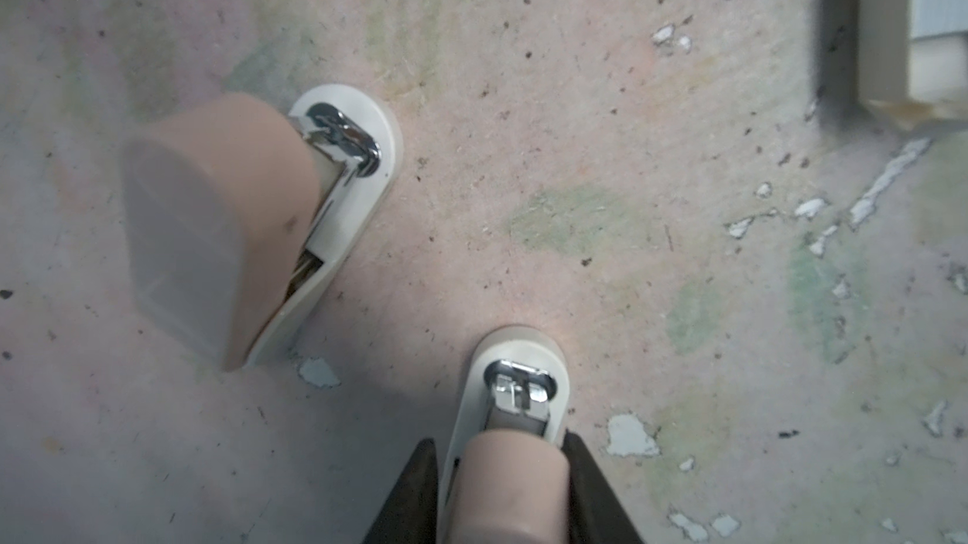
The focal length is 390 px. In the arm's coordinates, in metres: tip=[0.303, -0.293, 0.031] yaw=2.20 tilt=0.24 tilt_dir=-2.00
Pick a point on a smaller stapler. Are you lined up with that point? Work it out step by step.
Smaller stapler: at (520, 383)
Going straight down, the gripper lands at: (497, 415)
Offset right in the picture: about 0.006 m
Offset up in the picture: about 0.010 m
Picture right, in the arm's axes = (cos(yaw), sin(yaw)) = (cos(2.20), sin(2.20)) = (-0.589, 0.808)
Picture up, in the arm's axes = (-sin(yaw), cos(yaw)) = (-0.808, -0.589)
Move = offset right * picture right + offset up * picture up = 0.006 * (-0.589, 0.808) + 0.010 * (-0.808, -0.589) = (-0.012, -0.001) m
New position = tip + move = (0.303, -0.293) + (-0.012, -0.001) = (0.291, -0.294) m
Distance to move = sqrt((-0.012)^2 + (-0.001)^2) = 0.012 m
Lined up (within 0.02 m)? 0.012 < 0.02, so yes
